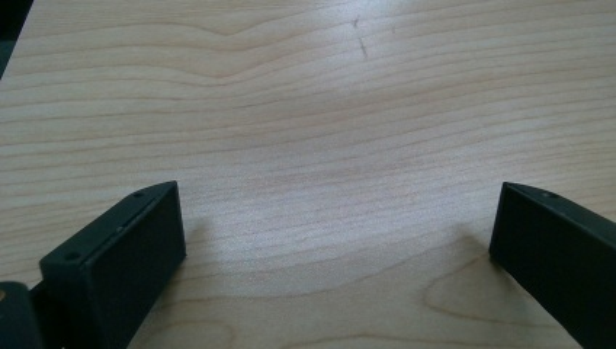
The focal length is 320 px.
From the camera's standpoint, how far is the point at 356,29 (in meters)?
0.140

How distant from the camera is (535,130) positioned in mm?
116

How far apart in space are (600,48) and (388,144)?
107 millimetres

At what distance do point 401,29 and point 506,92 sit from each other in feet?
0.168

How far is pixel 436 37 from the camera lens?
0.138 m

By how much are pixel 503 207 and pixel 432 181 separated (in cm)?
2.9

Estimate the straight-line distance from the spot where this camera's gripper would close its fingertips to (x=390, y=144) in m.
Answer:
0.027

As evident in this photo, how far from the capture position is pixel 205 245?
3.86 inches

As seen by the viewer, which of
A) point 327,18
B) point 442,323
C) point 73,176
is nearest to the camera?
point 442,323

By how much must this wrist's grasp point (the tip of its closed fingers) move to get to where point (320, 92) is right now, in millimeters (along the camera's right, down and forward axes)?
(-5, -40, 11)

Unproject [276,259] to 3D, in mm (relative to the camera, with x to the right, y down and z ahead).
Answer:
(-9, 26, 96)

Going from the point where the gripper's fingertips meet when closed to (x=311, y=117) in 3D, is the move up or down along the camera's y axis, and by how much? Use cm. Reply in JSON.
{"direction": "up", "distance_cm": 2.9}

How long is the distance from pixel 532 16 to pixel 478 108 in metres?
0.064

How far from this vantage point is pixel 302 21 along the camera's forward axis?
0.469 ft

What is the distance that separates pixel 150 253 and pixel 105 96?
0.086 metres

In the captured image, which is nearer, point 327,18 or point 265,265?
point 265,265

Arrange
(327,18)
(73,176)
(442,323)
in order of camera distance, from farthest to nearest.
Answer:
(327,18) > (73,176) > (442,323)

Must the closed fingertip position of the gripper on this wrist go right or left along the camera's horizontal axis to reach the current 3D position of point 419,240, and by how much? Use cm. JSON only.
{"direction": "right", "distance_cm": 2.5}

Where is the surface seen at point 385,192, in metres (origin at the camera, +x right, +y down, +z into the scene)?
(0.026, 0.006, 0.105)

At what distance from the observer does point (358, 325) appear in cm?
8.8

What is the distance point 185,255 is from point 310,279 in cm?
3.9

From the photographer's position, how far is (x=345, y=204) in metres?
0.104

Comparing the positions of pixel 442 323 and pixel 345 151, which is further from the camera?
pixel 345 151

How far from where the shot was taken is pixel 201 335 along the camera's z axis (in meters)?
0.087

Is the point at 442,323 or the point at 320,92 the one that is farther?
the point at 320,92

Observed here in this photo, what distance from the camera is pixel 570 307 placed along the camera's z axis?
2.55 inches

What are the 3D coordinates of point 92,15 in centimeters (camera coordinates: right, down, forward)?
(-10.1, -7.4, 14.6)
